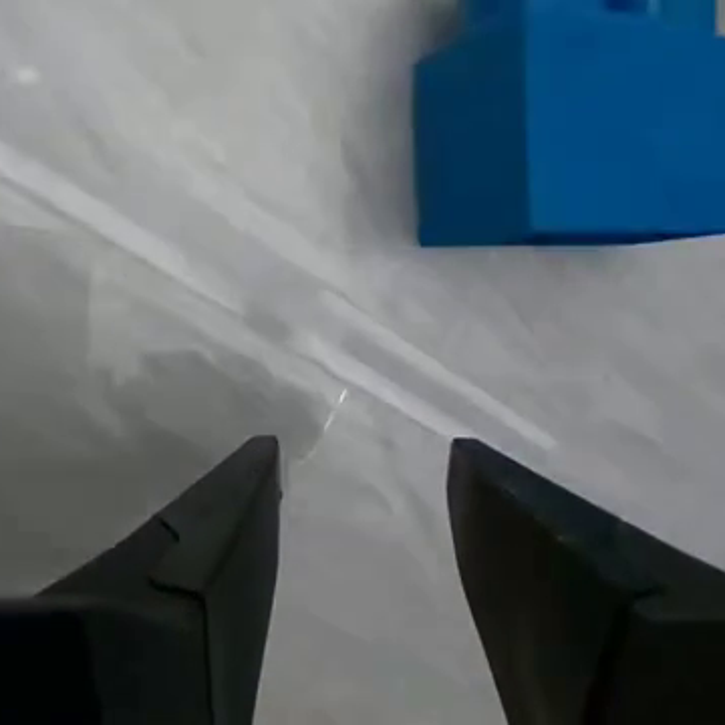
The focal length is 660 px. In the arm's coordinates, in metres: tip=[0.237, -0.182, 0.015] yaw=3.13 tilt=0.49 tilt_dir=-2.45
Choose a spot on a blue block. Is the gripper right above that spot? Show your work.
Blue block: pixel (587, 107)
Where the gripper would land: (311, 449)
Offset right in the picture ≈ 0.040 m
Offset up in the picture ≈ 0.062 m
Picture right, in the arm's axes = (cos(yaw), sin(yaw)) = (cos(3.13), sin(3.13)) = (-1.000, 0.012)
Picture up, in the arm's axes = (-sin(yaw), cos(yaw)) = (-0.012, -1.000)
Move = offset right × picture right + offset up × picture up = 0.040 × (-1.000, 0.012) + 0.062 × (-0.012, -1.000) = (-0.041, -0.062) m
New position = tip + move = (0.237, -0.182) + (-0.041, -0.062) = (0.196, -0.244) m
Length of the move = √((-0.041)² + (-0.062)²) = 0.074 m
Lined up (within 0.02 m)? 0.074 ≥ 0.02, so no
